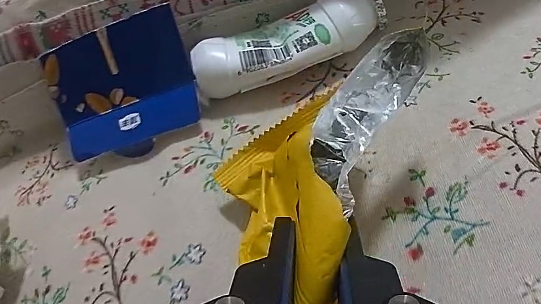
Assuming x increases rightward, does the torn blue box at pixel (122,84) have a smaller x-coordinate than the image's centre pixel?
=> yes
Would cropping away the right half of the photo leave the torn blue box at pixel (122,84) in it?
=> yes
